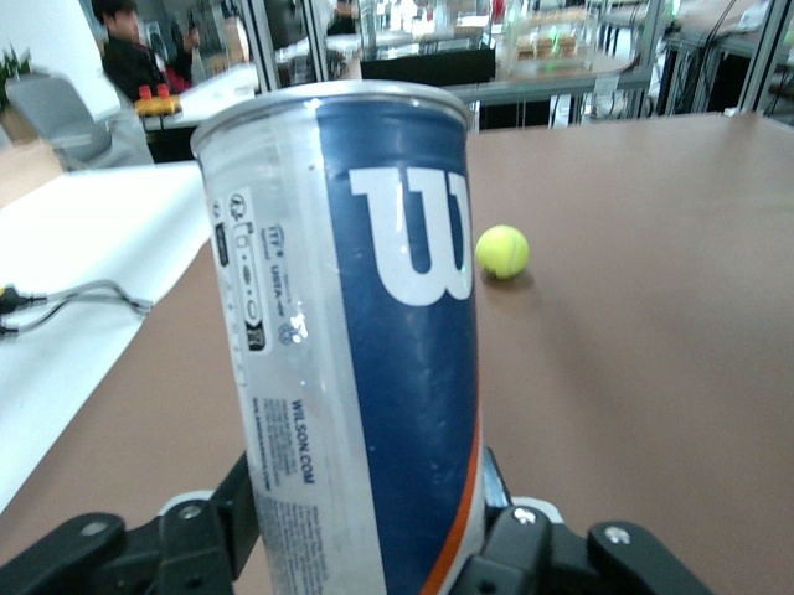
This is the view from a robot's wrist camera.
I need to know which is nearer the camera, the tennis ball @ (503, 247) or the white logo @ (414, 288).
The white logo.
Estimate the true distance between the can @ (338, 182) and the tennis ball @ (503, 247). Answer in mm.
540 mm.
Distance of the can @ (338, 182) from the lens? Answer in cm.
10.0 cm.
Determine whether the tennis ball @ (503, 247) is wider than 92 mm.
No.
